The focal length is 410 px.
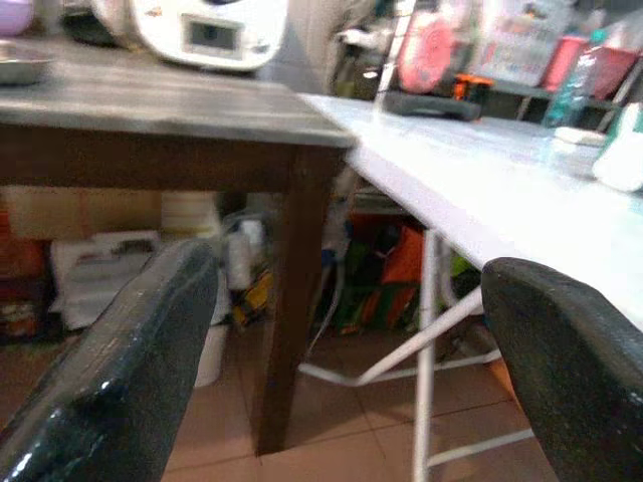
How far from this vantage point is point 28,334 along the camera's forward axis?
3.445 feet

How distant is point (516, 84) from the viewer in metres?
0.976

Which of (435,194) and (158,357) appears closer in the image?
(158,357)

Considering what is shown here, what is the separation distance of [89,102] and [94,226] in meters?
0.587

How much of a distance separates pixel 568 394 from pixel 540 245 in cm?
26.2

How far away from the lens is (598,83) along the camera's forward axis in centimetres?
105.4

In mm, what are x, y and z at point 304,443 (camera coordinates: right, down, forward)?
(-45, 468, 929)

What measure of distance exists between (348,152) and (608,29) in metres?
1.016

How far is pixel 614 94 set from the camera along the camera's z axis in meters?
1.118

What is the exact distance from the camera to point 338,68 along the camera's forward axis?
1.011m

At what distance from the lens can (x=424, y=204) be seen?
1.326ft

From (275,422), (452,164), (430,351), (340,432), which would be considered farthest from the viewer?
(340,432)

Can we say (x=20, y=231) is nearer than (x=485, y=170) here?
No

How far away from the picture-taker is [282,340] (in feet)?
2.353

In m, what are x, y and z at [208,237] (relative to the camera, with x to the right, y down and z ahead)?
(-0.307, -0.005, 1.077)

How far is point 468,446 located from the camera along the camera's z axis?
0.830 metres

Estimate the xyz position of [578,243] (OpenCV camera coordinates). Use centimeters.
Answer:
(20.1, 0.3, 32.1)

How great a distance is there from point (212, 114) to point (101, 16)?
62.5 cm

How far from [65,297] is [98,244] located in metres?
0.156

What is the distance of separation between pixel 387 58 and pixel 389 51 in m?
0.022

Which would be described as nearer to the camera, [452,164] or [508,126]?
[452,164]

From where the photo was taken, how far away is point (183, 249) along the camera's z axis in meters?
0.089

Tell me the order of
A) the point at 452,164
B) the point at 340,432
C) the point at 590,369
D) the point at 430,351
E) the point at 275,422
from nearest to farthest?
the point at 590,369, the point at 452,164, the point at 430,351, the point at 275,422, the point at 340,432
